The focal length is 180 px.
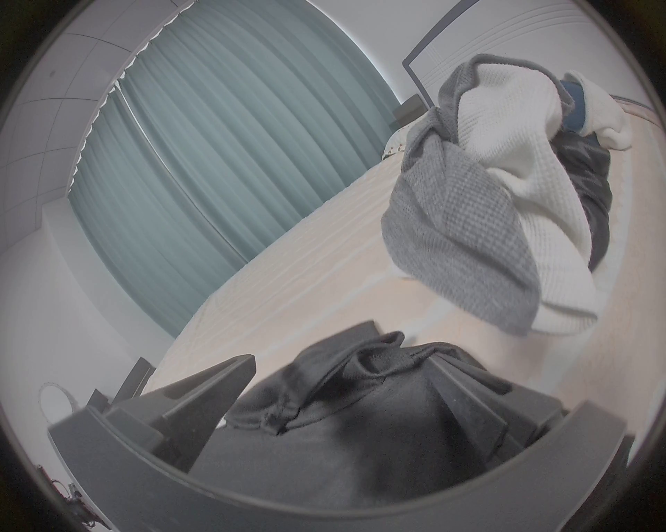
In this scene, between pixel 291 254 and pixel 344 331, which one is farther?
pixel 291 254

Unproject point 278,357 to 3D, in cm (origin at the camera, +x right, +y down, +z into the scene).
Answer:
(-5.8, 9.8, 17.6)

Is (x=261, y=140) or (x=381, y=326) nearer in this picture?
(x=381, y=326)

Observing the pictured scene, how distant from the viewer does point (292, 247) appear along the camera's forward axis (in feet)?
1.846

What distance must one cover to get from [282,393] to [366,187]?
62.1cm

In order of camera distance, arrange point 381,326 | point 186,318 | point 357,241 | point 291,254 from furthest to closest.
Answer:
point 186,318
point 291,254
point 357,241
point 381,326

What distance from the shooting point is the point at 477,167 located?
78 mm

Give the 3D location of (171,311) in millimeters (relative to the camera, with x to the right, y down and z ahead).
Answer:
(-1833, 514, 1585)

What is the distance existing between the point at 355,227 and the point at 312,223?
1.296 feet

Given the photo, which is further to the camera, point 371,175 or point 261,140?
point 261,140

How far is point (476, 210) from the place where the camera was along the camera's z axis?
75 mm

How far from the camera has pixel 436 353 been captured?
0.080 meters

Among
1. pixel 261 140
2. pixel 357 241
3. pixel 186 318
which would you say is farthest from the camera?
pixel 186 318

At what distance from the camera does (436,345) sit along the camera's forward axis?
0.274 feet

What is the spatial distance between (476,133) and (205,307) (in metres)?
1.251

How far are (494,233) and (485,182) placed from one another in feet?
0.100

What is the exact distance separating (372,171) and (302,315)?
0.831 metres

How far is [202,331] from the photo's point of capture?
0.496 meters

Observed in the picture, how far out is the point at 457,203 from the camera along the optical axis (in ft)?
0.279

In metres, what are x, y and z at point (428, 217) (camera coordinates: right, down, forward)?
(0.065, -0.033, 0.111)

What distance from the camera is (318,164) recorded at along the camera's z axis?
1.168 meters

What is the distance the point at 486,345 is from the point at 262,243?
147.1 centimetres

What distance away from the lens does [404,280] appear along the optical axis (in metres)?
0.153
